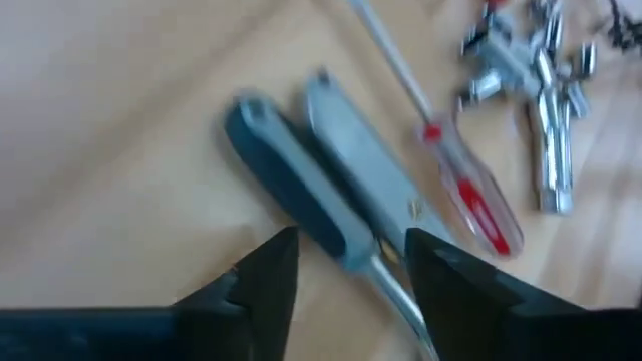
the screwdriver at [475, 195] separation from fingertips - 3.9 inches
